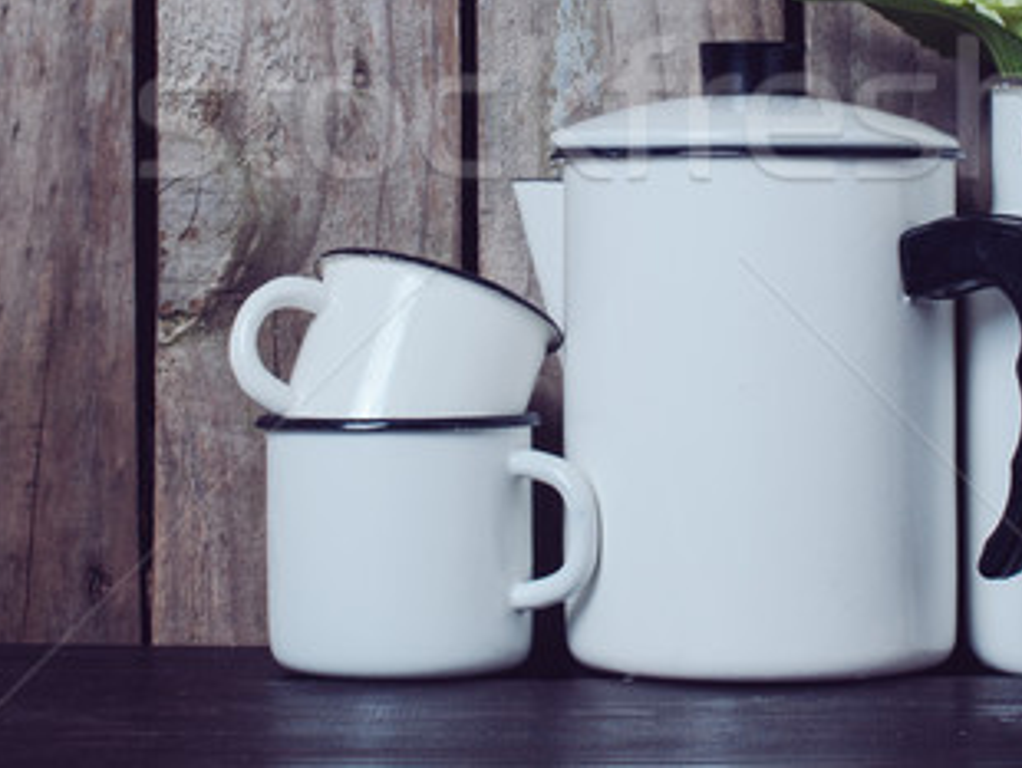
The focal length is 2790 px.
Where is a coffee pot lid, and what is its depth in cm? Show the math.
Position in the image: (753, 117)
Opposite edges: (558, 130), (954, 140)
Size in the image = sqrt((954 - 558)**2 + (140 - 130)**2) = 396 px
Real size ~ 12.3 cm
Depth = focal length * real size / size in the image = 2790 * 12.3 / 396 = 86.7 cm
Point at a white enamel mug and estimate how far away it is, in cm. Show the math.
Position in the image: (413, 545)
Opposite edges: (265, 558), (598, 525)
Size in the image = sqrt((598 - 265)**2 + (558 - 525)**2) = 335 px
Real size ~ 10.4 cm
Depth = focal length * real size / size in the image = 2790 * 10.4 / 335 = 86.6 cm
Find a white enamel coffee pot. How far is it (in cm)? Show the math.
Position in the image: (789, 377)
Opposite edges: (743, 47), (822, 674)
Size in the image = sqrt((822 - 743)**2 + (674 - 47)**2) = 632 px
Real size ~ 19.4 cm
Depth = focal length * real size / size in the image = 2790 * 19.4 / 632 = 85.6 cm
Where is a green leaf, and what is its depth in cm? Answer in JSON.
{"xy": [928, 21], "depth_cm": 93.7}
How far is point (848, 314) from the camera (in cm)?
86.0
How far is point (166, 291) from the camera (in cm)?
97.3
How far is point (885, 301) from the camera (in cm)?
86.5
